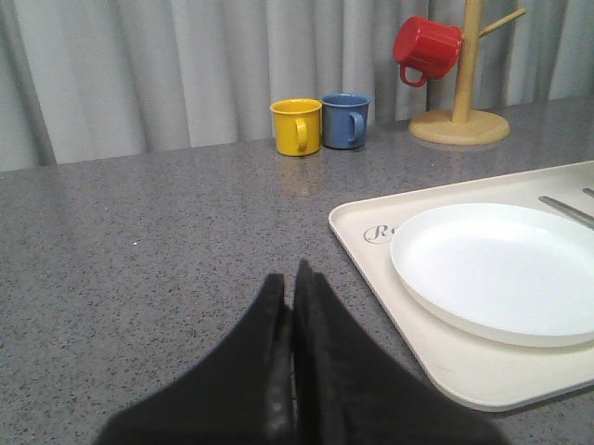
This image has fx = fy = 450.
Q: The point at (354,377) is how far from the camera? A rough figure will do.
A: I'd say 7 centimeters.
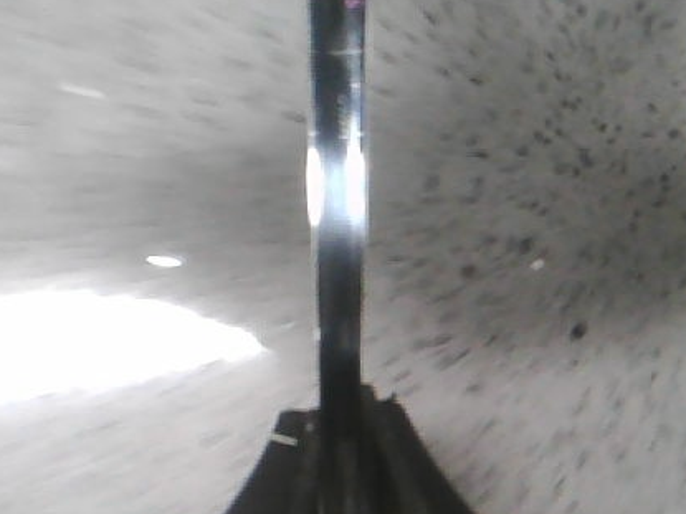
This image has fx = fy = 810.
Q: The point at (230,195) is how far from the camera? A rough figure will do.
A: I'd say 17 centimeters.
